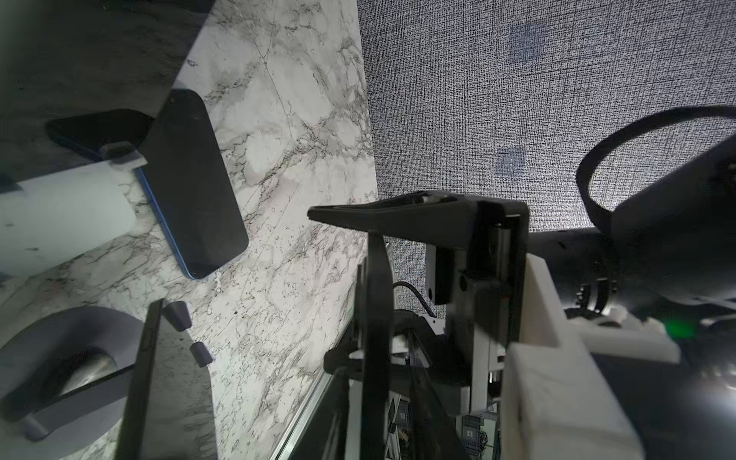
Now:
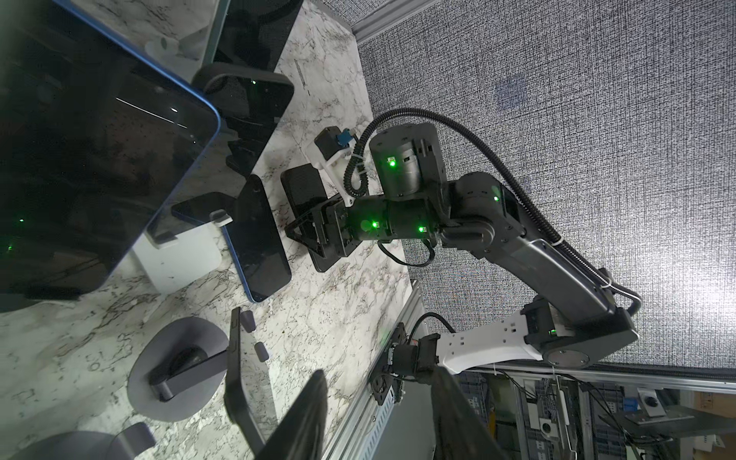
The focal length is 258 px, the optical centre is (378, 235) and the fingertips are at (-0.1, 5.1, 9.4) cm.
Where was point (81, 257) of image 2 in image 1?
out of view
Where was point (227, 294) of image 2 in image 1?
[149, 269]
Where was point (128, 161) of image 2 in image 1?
out of view
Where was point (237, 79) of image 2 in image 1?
out of view
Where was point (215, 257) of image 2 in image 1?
[123, 214]
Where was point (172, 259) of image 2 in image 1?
[31, 218]
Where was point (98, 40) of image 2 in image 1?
out of view
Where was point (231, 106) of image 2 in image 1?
out of view
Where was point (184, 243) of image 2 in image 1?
[54, 193]
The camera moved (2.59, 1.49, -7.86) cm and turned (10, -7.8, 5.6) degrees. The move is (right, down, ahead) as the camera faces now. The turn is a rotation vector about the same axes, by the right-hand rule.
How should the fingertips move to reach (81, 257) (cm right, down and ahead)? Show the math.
In image 1: out of view, so can't triangulate
Estimated depth ≈ 14.4 cm
Right of the camera ≈ -16.7 cm
Down from the camera ≈ 1.1 cm
Offset = (right, down, depth) − fingertips = (-16.7, 1.1, 14.4) − (-0.1, 5.1, 9.4) = (-16.6, -4.0, 5.0) cm
Would the fingertips close on that exact spot? no
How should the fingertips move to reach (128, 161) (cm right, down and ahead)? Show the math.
In image 1: out of view, so can't triangulate
Estimated depth ≈ 12.4 cm
Right of the camera ≈ -12.1 cm
Down from the camera ≈ -3.4 cm
Offset = (right, down, depth) − fingertips = (-12.1, -3.4, 12.4) − (-0.1, 5.1, 9.4) = (-12.0, -8.5, 3.0) cm
Would the fingertips close on that exact spot? no
